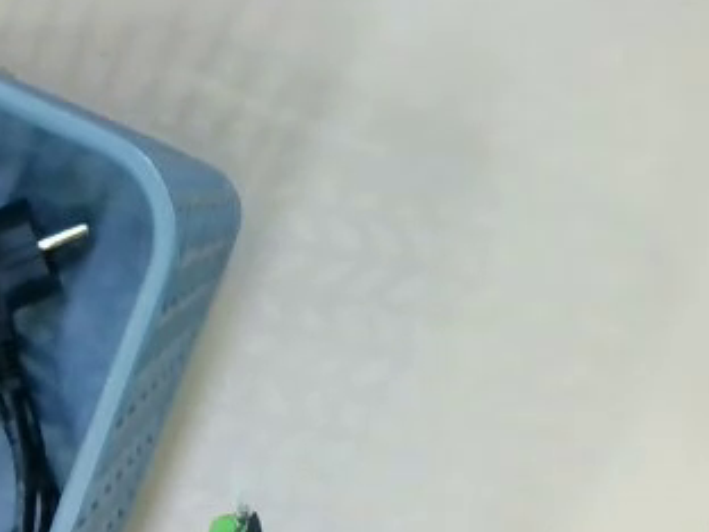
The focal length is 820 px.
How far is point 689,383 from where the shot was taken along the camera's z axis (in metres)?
0.30

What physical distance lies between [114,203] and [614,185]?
7.28 inches

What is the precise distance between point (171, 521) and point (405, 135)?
0.18m

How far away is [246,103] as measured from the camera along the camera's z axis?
0.972 feet

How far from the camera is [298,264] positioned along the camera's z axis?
30.1cm

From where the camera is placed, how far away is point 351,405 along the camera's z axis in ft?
1.00

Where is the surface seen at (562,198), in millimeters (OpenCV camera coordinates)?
(76, -24, 293)

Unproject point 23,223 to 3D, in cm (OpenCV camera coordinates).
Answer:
(-11.6, -1.5, 27.3)

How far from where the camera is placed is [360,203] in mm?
297

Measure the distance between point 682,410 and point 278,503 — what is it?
16.1 cm

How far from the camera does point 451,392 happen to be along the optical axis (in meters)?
0.30

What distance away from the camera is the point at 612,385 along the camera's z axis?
29.8cm

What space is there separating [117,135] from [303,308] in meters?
0.14

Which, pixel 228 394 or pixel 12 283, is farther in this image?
pixel 228 394

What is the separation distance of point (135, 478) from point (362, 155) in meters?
0.14

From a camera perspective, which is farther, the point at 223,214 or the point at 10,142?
the point at 10,142

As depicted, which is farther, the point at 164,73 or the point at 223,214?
the point at 164,73

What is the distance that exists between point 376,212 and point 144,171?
0.14 m

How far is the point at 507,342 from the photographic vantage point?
29.9 centimetres

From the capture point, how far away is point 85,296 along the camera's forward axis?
0.30 meters

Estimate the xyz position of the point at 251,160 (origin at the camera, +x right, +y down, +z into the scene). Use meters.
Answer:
(-0.038, -0.039, 0.298)
